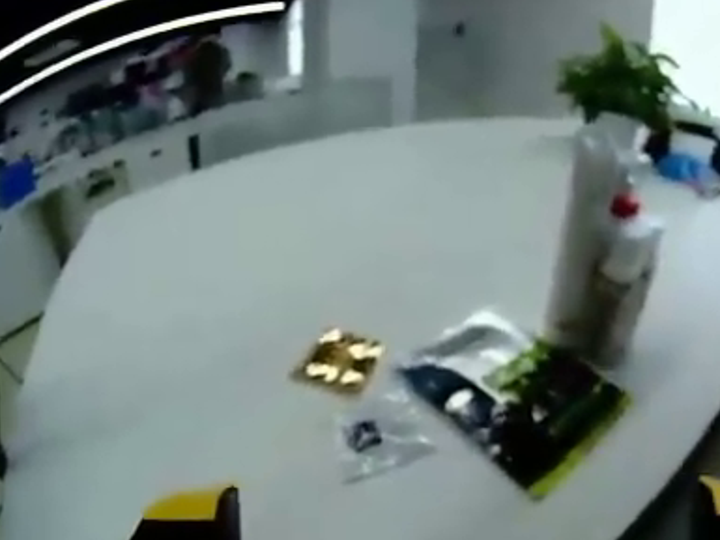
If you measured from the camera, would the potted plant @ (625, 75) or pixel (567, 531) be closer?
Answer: Pixel (567, 531)
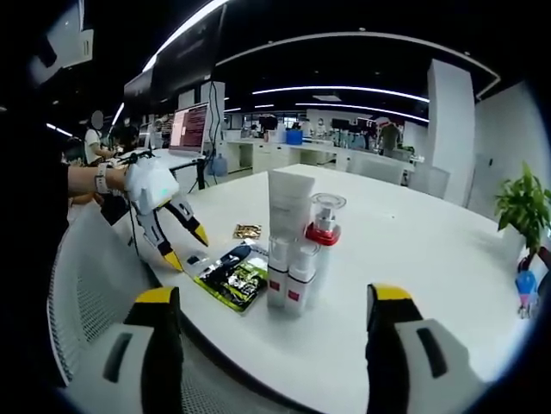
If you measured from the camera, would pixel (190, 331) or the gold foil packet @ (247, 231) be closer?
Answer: Pixel (190, 331)
